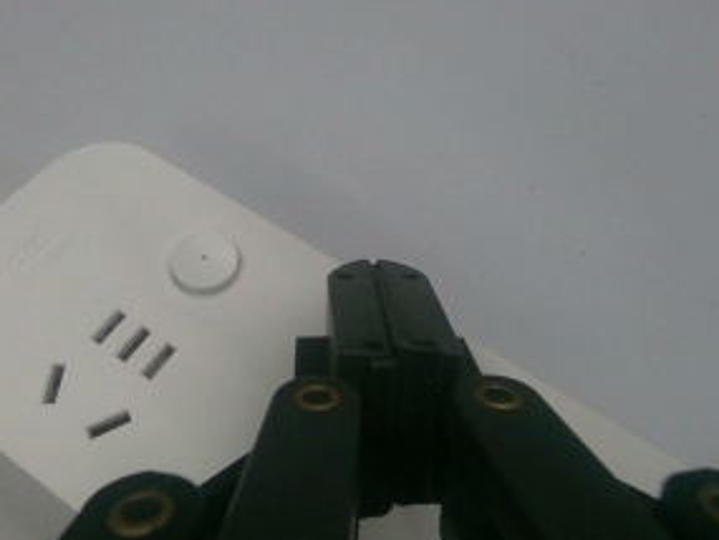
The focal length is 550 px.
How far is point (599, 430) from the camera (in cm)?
10.1
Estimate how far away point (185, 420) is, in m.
0.099
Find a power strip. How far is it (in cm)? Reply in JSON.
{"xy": [99, 324], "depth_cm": 10.7}
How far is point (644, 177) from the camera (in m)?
0.176
